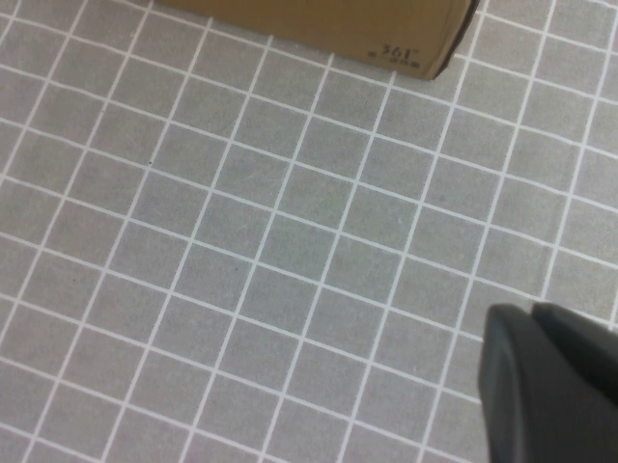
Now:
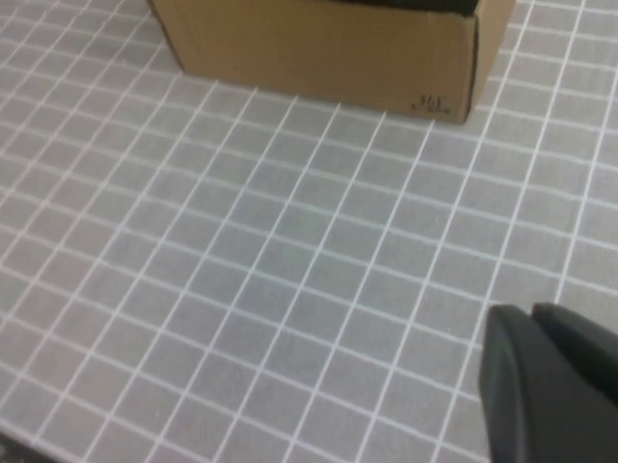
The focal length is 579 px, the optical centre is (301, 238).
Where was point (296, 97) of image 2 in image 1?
[211, 21]
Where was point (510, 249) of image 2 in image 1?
[484, 261]
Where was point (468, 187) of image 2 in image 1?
[437, 174]
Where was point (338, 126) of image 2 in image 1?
[271, 72]
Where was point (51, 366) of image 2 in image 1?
out of view
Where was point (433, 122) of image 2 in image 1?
[394, 75]
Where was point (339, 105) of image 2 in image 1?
[271, 39]
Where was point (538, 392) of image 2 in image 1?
on the gripper
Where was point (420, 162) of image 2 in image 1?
[379, 135]
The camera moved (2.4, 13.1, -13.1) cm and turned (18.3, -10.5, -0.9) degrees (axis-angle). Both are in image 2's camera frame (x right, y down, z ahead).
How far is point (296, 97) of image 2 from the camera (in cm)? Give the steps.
Same point in image 1: (211, 21)
Lens distortion: small
Corrected for the turn = (211, 21) rotated by (-18.3, 10.5, 0.9) degrees = (323, 216)
Disparity in y = 216 − 97 = 119 px
Pixels from centre = 216 − 238 = -22 px
Depth = (focal length × move down − pixels from centre × move ahead) ÷ disparity = (579 × 13.1 − (-22) × (-13.1)) ÷ 119 = (7584.9 − 288.2) ÷ 119 = 7296.7 ÷ 119 = 61.3 cm
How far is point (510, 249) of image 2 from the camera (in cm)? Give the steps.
Same point in image 1: (484, 261)
Lens distortion: small
Corrected for the turn = (484, 261) rotated by (-18.3, 10.5, 0.9) degrees = (627, 471)
Disparity in y = 471 − 249 = 222 px
Pixels from centre = 471 − 238 = 233 px
Depth = (focal length × move down − pixels from centre × move ahead) ÷ disparity = (579 × 13.1 − 233 × (-13.1)) ÷ 222 = (7584.9 − (-3052.3)) ÷ 222 = 10637.2 ÷ 222 = 47.9 cm
